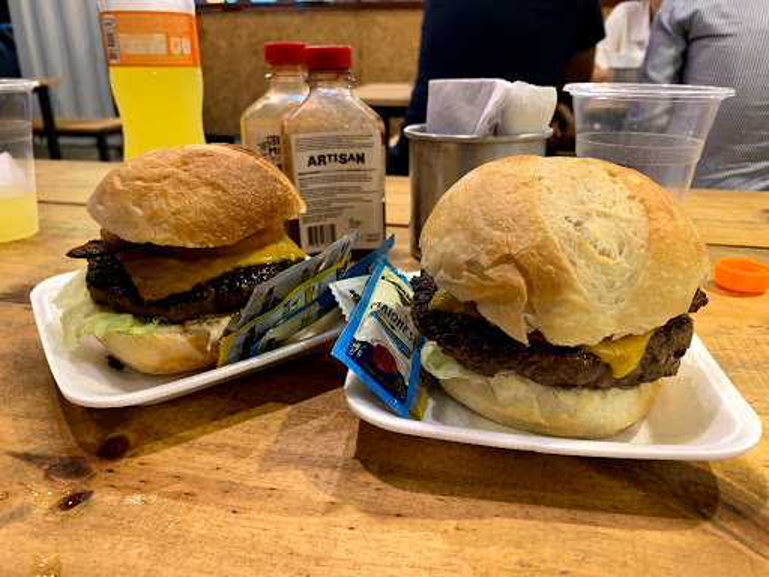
### Between the hamburger near [556, 295] and the napkin dispenser near [472, 135], how much farther out is the latter in centimetres?
15.6 centimetres

### Between the second hamburger near [180, 253] and the bottle with red cap near [335, 157], how much farther out is the latter in centimetres?
8.1 centimetres

### Between the beef patty near [544, 355] and the melted cheese slice near [202, 262], how much farther out is the latter in centimetres?
6.5 centimetres

### Between the surface at [394, 477] and the surface at [27, 331], how much farther out is the latter in centimetres?
10.7 centimetres

### Please report the distance between the lens and the surface at [727, 358]. Use centimetres.
37.3 centimetres

